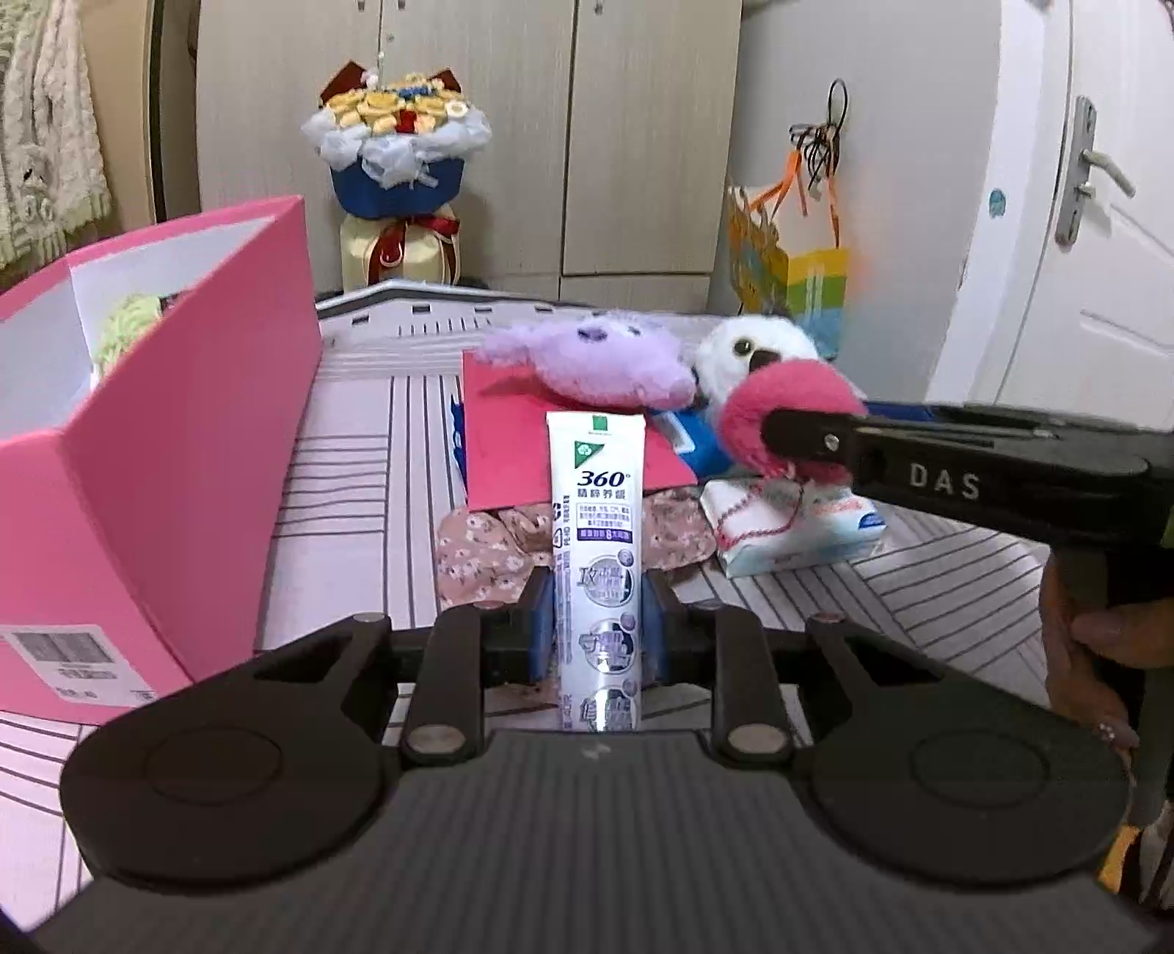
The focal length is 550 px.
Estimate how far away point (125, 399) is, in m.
0.091
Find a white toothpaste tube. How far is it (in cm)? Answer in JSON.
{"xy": [596, 452], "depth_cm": 15.3}
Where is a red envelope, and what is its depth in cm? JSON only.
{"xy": [507, 402], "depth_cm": 27.1}
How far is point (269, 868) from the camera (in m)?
0.033
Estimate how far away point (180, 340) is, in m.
0.122
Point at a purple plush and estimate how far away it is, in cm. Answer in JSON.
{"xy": [621, 362], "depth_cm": 24.3}
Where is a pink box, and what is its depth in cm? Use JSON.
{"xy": [140, 492], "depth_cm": 9.7}
